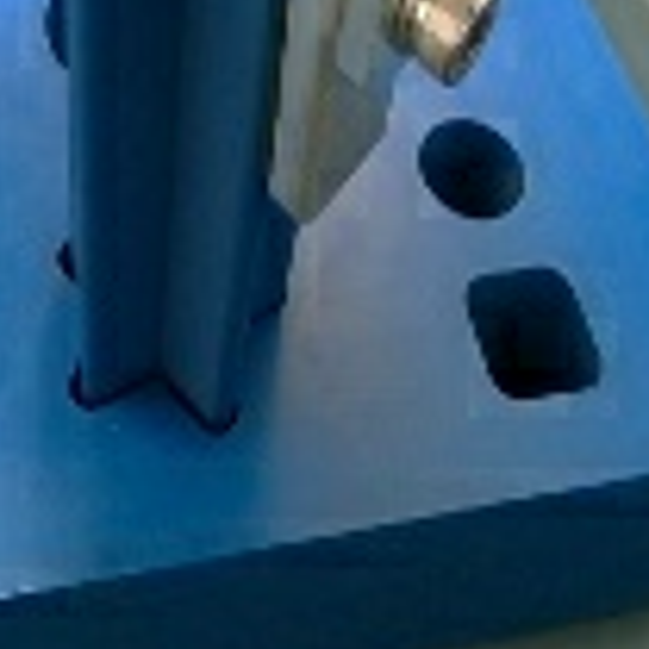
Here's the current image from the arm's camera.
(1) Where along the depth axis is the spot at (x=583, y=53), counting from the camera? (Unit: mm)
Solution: The range from the camera to the spot at (x=583, y=53) is 239 mm.
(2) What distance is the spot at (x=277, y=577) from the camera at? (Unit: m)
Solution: The spot at (x=277, y=577) is at a depth of 0.175 m.
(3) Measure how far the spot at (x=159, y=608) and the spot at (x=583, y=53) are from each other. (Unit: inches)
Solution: A straight line from the spot at (x=159, y=608) to the spot at (x=583, y=53) would be 5.5 in long.
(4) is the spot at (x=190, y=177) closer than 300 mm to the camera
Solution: yes
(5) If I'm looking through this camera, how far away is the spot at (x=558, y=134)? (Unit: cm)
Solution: In this image, the depth of the spot at (x=558, y=134) is roughly 22.6 cm.
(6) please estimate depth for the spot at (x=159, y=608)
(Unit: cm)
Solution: The camera is separated from the spot at (x=159, y=608) by 17.1 cm.
